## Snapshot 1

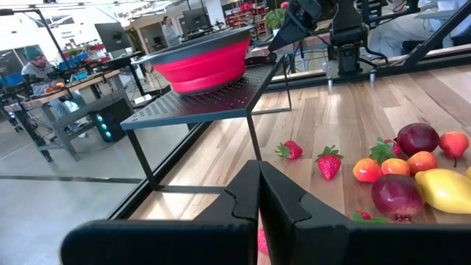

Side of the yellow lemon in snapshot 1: right.
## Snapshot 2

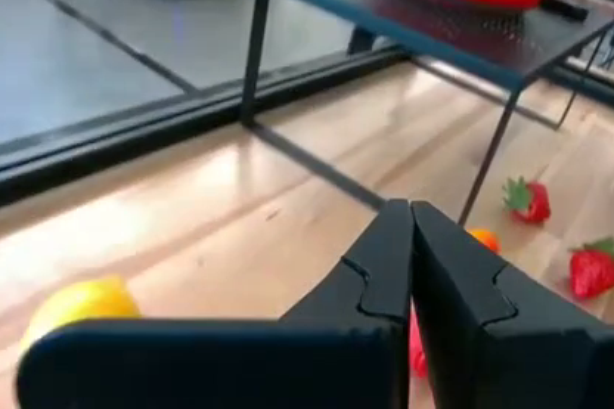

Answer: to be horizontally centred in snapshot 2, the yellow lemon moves right.
